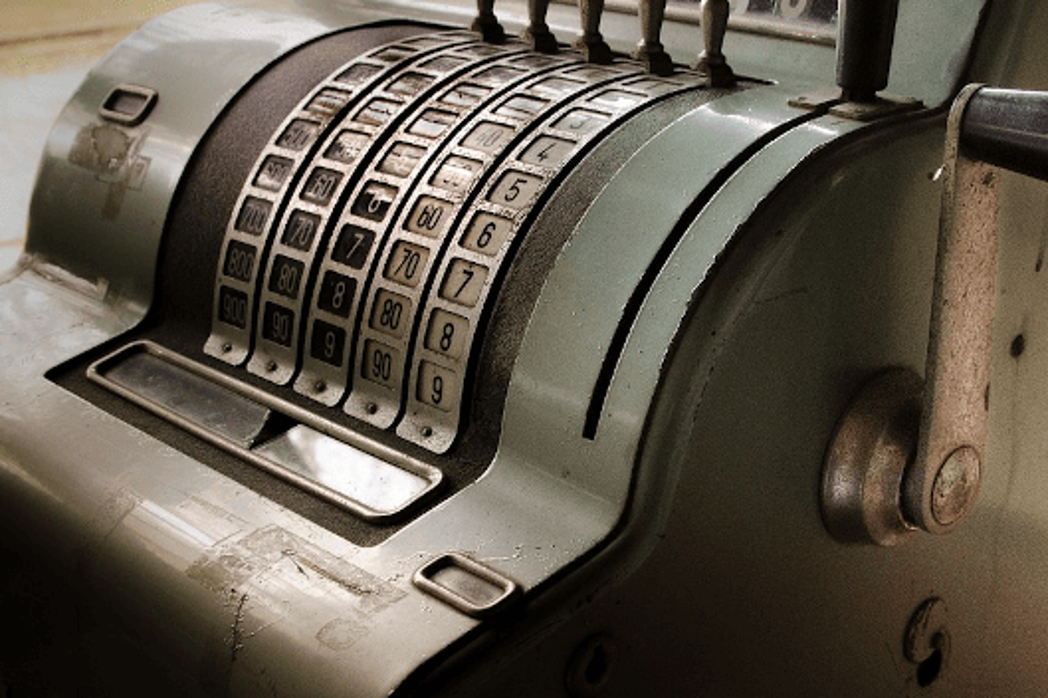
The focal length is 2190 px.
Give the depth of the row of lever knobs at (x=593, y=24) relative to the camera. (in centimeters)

That's 77.3cm.

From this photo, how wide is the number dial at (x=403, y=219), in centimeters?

Around 9.0cm, I'd say.

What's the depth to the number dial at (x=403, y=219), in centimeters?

I'd say 72.3cm.

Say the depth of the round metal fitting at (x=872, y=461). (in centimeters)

Around 69.0cm.

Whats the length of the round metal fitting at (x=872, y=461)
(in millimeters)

Approximately 56mm.

